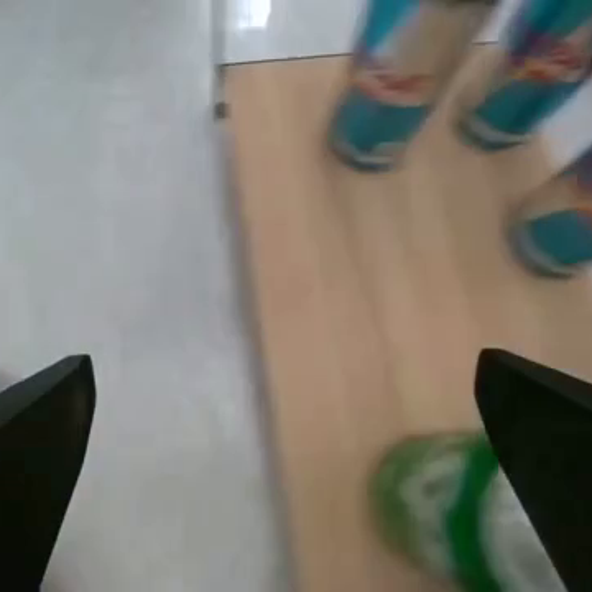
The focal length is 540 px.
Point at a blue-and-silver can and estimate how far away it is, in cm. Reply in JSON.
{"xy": [416, 35], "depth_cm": 22.0}
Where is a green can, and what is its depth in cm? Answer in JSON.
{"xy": [453, 520], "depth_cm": 17.0}
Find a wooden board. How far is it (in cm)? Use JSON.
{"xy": [393, 288], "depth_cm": 29.8}
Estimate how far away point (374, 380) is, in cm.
28.3
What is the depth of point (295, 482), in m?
0.267
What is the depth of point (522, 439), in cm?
9.1
